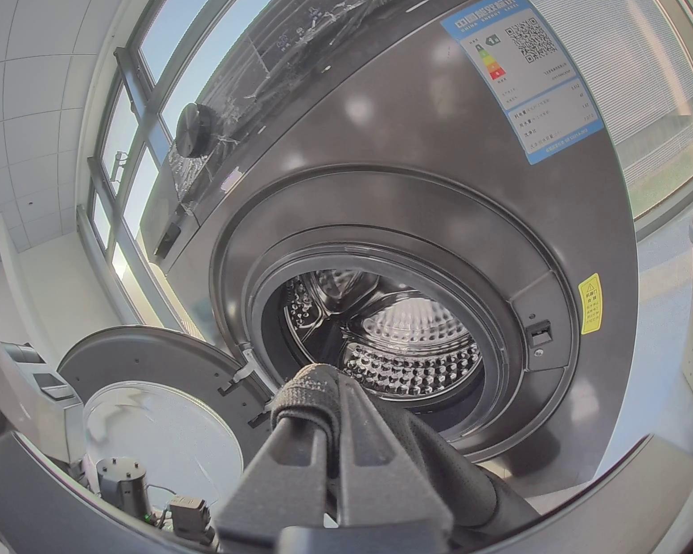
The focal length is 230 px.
Measured from the camera, pixel (200,312) is 356 mm away.
The distance of pixel (198,247) from pixel (153,133) is about 1707 mm.
The photo places pixel (286,327) at a depth of 387 mm.
From the camera's viewpoint, the farther of pixel (198,247) and pixel (153,133) is pixel (153,133).
Pixel (369,123) appears at a camera distance of 140 mm.
